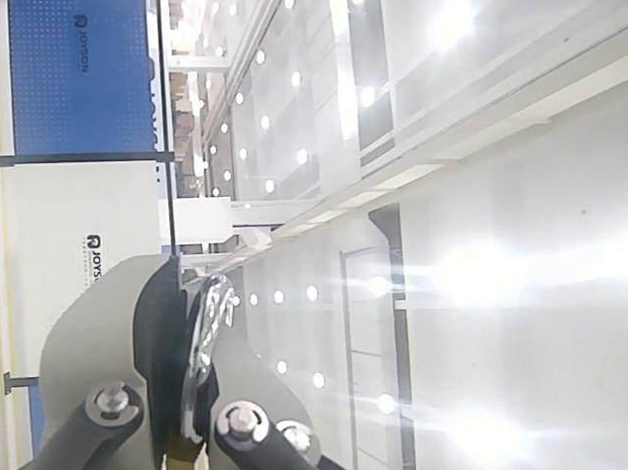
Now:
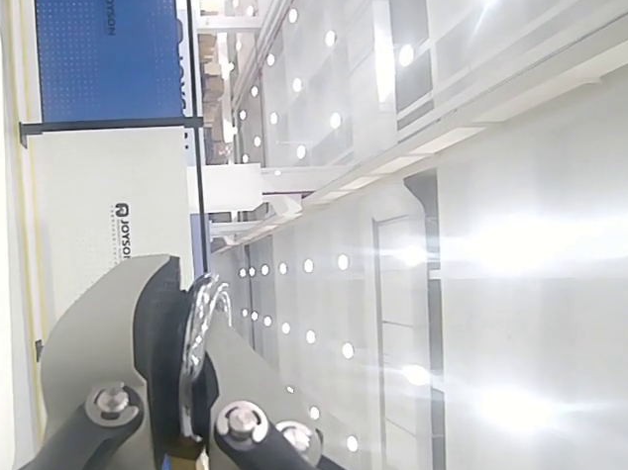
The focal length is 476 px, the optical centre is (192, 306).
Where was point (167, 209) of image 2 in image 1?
[139, 240]
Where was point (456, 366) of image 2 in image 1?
[423, 394]
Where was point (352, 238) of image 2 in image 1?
[320, 269]
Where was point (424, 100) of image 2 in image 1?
[385, 138]
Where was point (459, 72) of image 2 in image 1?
[417, 112]
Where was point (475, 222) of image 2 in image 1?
[436, 254]
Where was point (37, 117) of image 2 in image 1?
[9, 149]
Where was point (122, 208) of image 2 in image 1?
[94, 239]
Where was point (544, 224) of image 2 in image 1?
[500, 255]
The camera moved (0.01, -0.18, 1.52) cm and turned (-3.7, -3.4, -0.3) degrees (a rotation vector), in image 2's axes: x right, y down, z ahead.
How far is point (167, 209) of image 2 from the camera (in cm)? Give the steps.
In image 1: (139, 240)
Lens distortion: small
Corrected for the turn = (139, 240) rotated by (3.7, 3.4, 0.3) degrees = (167, 209)
Parallax in x = 167 − 167 = 0 px, too small to triangulate
Depth ≈ 308.6 cm
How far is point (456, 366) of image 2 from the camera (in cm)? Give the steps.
In image 1: (423, 394)
Lens distortion: small
Corrected for the turn = (423, 394) rotated by (3.7, 3.4, 0.3) degrees = (456, 366)
Parallax in x = 456 − 456 = 0 px, too small to triangulate
Depth ≈ 403.1 cm
